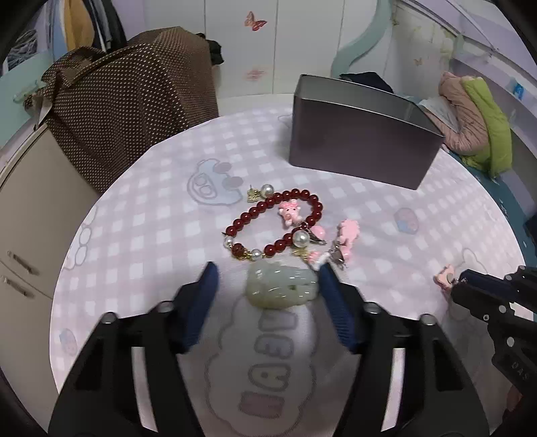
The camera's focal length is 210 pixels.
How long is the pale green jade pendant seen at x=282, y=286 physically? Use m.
0.043m
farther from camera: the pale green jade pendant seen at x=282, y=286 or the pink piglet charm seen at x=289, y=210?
the pink piglet charm
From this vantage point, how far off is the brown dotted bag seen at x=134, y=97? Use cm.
38.0cm
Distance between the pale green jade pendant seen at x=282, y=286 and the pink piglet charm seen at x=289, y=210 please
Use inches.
2.2in
